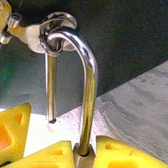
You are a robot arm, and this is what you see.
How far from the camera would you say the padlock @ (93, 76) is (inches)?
The estimated depth of the padlock @ (93, 76) from the camera is 2.9 in.
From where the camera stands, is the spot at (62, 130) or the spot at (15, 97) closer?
Between the spot at (15, 97) and the spot at (62, 130), the nearer to the camera turns out to be the spot at (15, 97).
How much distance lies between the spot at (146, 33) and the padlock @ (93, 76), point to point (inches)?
The padlock @ (93, 76) lies at a distance from the spot at (146, 33) of about 1.2 in.
